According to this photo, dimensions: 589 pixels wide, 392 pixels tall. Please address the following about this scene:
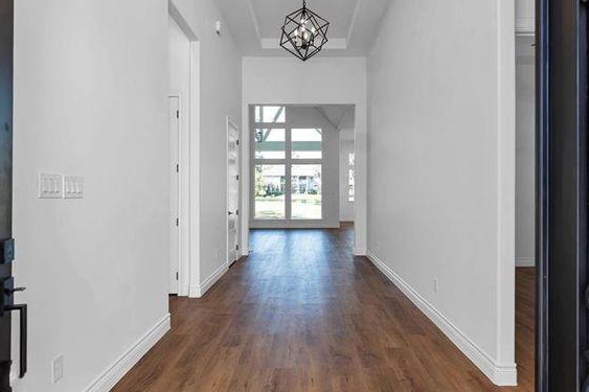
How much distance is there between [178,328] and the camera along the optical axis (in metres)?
3.43

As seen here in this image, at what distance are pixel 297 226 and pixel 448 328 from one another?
31.0 ft

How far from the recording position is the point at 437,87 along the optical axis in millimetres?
3355

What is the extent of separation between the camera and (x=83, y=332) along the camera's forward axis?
212 centimetres

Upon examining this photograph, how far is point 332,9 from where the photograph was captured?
221 inches

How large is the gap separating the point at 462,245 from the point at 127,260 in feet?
6.93

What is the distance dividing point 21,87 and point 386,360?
2.42 meters

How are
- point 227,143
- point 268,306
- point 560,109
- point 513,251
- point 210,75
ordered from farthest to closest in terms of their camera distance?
point 227,143 → point 210,75 → point 268,306 → point 513,251 → point 560,109

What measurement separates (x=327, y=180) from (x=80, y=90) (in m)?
10.8

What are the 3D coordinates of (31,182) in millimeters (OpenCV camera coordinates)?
(-1010, -54, 1722)

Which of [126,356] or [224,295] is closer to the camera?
[126,356]

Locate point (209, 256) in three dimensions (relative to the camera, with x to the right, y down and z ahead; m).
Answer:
(-0.92, 0.66, 4.87)

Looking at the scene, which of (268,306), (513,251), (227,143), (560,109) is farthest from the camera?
(227,143)

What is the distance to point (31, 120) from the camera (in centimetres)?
172

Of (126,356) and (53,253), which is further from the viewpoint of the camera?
(126,356)

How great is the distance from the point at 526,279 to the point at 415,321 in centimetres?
259

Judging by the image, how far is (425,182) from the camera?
3702mm

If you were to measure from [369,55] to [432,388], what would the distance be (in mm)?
5306

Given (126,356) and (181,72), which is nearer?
(126,356)

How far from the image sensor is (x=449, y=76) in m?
3.10

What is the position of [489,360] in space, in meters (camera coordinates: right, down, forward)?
(1.11, 0.93, 2.49)

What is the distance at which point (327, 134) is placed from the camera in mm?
12802

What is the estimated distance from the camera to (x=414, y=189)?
4053mm
